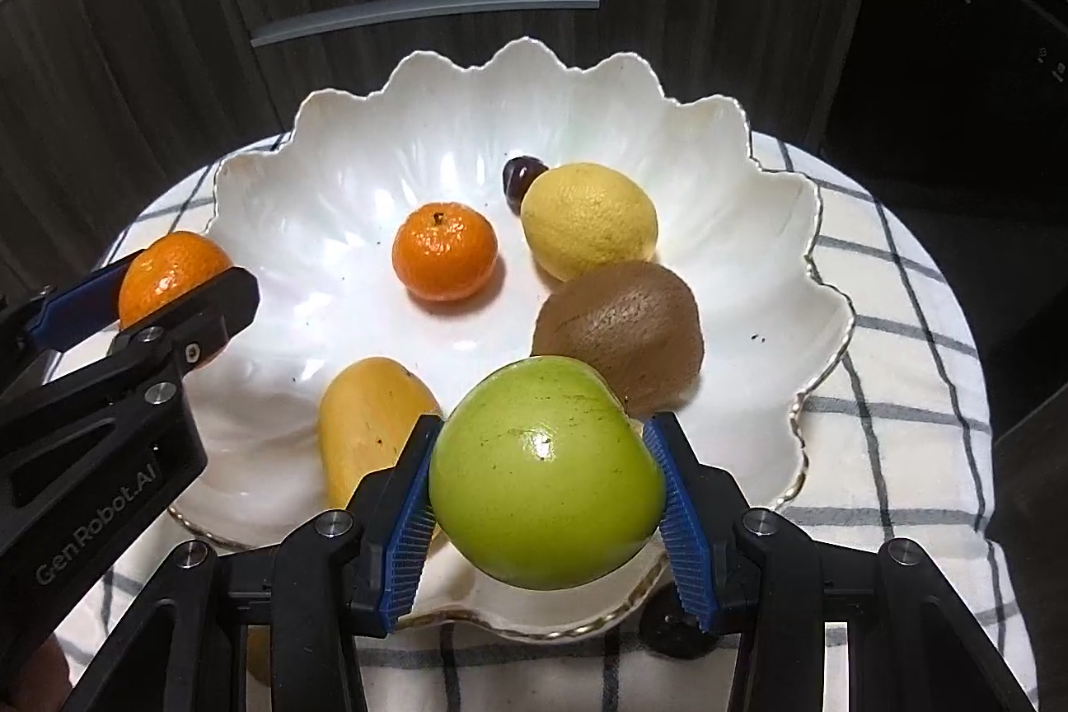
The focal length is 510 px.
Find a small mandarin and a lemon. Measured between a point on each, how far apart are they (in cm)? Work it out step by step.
Small mandarin: pixel (444, 252), depth ≈ 21.4 cm
Lemon: pixel (587, 220), depth ≈ 20.1 cm
Offset across the image ≈ 6.1 cm
Depth offset = 21.4 - 20.1 = 1.3 cm
Total distance = √(offset across the image² + depth offset²) = √(6.1² + 1.3²) = 6.2 cm
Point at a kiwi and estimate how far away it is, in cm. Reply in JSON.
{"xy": [620, 333], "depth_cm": 16.9}
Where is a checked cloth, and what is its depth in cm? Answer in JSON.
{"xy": [909, 385], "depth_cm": 20.2}
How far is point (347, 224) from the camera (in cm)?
26.3
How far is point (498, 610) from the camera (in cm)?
11.3
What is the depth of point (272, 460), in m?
0.174
